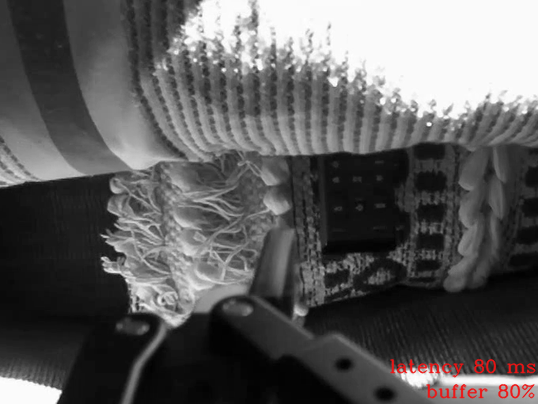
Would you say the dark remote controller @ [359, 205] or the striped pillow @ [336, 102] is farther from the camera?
The dark remote controller

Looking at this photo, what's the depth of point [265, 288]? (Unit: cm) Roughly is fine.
13 cm

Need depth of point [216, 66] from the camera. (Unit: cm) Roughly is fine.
23 cm

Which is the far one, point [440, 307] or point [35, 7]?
Point [440, 307]

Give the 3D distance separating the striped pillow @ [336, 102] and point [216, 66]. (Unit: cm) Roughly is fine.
5 cm

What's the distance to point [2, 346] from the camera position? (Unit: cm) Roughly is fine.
39 cm

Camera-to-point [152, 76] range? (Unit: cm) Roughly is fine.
24 cm

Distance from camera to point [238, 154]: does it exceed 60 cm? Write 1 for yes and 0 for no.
0

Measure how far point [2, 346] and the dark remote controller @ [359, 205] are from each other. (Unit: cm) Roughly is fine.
24 cm

